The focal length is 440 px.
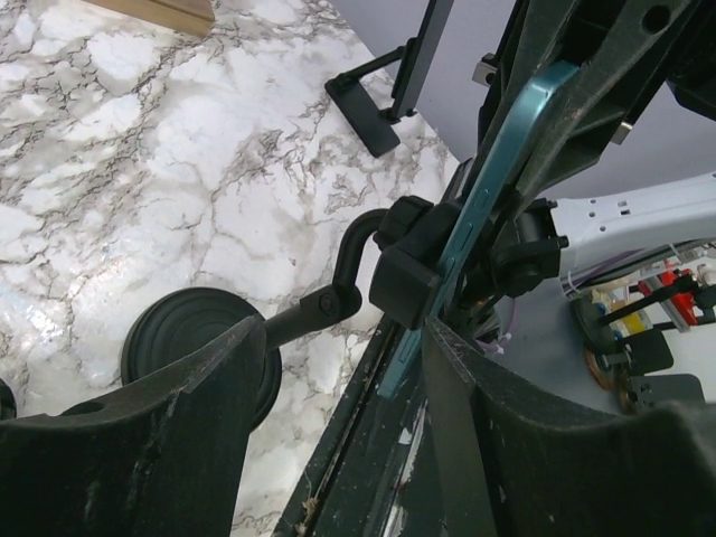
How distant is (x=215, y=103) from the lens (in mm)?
416

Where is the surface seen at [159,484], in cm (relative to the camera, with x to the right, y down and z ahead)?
(-3.3, 3.5, 7.2)

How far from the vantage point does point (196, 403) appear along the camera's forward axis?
0.286 feet

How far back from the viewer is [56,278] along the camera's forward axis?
271 millimetres

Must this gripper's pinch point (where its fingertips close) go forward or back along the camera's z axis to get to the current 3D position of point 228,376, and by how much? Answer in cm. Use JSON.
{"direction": "back", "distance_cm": 4.1}

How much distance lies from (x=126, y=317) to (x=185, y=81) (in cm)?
23.5

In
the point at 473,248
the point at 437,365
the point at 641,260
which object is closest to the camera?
the point at 437,365

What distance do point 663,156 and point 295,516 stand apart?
2.223 feet

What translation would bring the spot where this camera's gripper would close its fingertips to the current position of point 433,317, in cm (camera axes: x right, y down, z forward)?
(3.1, -0.4, -0.3)

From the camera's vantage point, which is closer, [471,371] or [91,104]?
[471,371]

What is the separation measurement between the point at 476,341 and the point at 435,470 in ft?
0.60

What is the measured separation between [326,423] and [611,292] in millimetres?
771

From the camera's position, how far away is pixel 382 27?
67.3cm

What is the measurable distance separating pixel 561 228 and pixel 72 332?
16.75 inches

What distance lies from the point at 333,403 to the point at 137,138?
10.64 inches

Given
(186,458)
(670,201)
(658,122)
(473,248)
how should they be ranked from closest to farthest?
(186,458), (473,248), (670,201), (658,122)

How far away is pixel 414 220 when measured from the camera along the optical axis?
174mm

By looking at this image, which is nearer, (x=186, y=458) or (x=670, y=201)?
(x=186, y=458)

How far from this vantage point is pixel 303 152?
0.47 m

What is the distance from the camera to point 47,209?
0.927 feet

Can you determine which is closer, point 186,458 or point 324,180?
point 186,458

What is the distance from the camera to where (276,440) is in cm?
32.8

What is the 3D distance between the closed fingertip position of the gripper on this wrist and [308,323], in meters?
0.09

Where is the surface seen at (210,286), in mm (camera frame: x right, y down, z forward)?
(-113, 10, 328)

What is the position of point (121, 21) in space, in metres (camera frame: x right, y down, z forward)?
(-0.210, -0.221, 0.379)

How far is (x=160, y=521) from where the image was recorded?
2.89 inches

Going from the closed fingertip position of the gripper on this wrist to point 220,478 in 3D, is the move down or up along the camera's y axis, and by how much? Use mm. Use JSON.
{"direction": "down", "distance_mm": 29}
